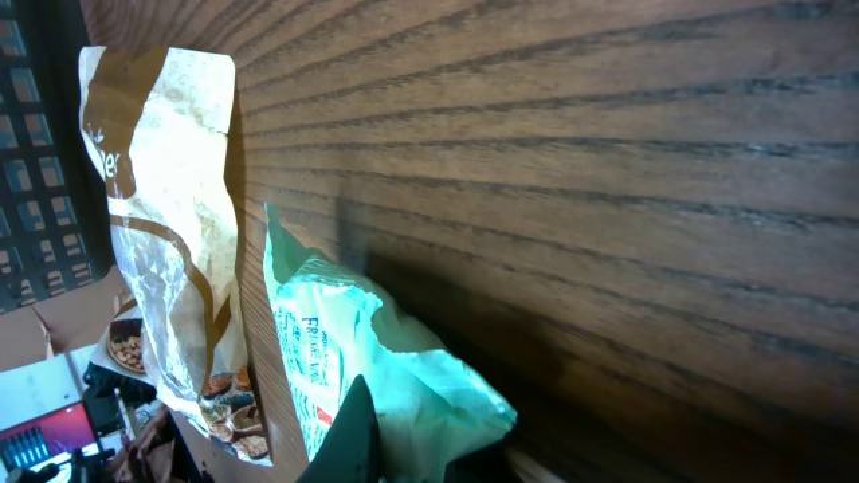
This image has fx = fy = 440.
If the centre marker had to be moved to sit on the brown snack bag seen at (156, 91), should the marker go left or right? left
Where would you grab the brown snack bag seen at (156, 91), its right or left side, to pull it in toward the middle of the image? right
